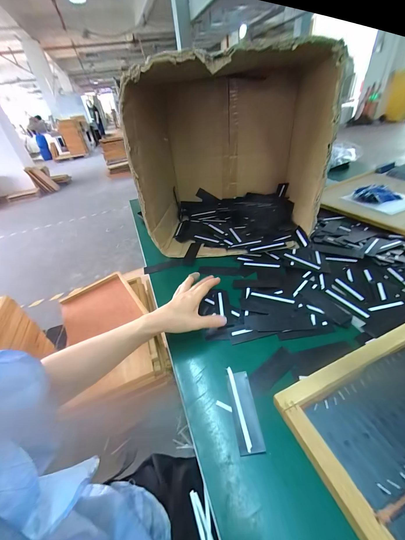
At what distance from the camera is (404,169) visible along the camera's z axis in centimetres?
86.3

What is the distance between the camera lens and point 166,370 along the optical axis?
832mm

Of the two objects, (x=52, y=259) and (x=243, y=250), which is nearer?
(x=243, y=250)

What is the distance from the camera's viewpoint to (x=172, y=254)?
577 millimetres

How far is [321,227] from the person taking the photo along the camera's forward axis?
0.614 metres

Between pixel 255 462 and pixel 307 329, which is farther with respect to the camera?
pixel 307 329

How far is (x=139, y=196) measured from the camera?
494 mm

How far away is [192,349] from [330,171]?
103.6 cm

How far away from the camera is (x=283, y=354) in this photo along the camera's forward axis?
0.339 meters

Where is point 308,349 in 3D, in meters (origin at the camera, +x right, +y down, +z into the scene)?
(0.165, 0.124, 0.339)

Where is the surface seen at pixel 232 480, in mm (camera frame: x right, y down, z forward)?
(32, 226, 235)

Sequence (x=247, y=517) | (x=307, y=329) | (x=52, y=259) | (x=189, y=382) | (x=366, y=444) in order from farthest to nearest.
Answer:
1. (x=52, y=259)
2. (x=307, y=329)
3. (x=189, y=382)
4. (x=366, y=444)
5. (x=247, y=517)

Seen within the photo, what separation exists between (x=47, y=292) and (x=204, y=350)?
7.200 feet

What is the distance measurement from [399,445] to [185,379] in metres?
0.254

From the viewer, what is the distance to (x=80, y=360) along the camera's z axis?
31.5 cm

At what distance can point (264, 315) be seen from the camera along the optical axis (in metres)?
0.395

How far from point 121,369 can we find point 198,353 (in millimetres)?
451

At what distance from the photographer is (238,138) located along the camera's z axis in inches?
26.60

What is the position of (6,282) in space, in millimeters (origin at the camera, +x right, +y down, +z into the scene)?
(-1881, 119, 2104)

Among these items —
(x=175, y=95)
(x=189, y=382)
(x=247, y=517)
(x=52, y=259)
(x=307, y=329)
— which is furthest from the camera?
(x=52, y=259)

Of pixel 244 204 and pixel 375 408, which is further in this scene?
pixel 244 204

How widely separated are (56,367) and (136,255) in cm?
193.0

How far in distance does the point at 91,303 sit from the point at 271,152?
0.999 m
